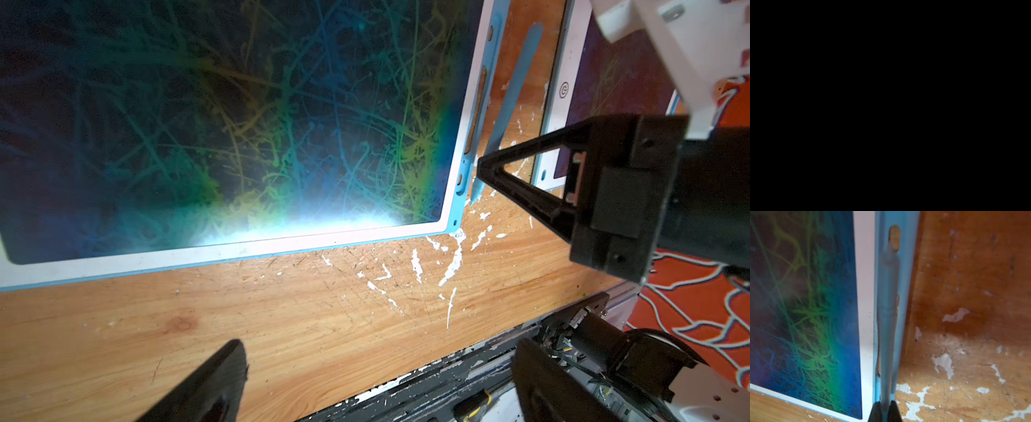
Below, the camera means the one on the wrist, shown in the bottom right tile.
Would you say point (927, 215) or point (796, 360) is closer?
point (927, 215)

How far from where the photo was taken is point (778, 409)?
180mm

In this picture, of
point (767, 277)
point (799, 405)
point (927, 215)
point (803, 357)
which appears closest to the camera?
point (927, 215)

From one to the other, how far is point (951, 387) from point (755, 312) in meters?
0.138

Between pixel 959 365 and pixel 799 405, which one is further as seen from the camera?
pixel 799 405

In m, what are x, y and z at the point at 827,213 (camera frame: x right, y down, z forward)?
(-0.026, -0.040, 0.064)

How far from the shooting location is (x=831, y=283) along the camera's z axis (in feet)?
0.258

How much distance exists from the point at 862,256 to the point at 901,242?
0.059ft

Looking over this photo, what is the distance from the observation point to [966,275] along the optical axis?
65mm

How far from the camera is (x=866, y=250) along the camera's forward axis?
0.068 m

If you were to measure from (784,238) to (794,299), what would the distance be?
3.0 cm

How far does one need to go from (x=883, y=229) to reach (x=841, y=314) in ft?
0.152

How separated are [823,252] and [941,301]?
0.059 metres

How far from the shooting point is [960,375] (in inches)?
3.52

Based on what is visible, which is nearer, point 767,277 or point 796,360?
point 767,277

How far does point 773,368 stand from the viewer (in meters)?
0.132

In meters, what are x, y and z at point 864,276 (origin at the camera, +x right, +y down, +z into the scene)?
(-0.013, -0.018, 0.073)

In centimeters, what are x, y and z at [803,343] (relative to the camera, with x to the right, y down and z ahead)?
(-6.2, 1.8, 10.6)

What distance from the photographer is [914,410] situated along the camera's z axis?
115mm

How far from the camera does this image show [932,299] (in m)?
0.073

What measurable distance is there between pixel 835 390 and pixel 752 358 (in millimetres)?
82

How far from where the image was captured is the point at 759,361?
132mm

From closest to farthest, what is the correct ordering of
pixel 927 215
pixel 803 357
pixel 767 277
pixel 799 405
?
pixel 927 215
pixel 767 277
pixel 803 357
pixel 799 405
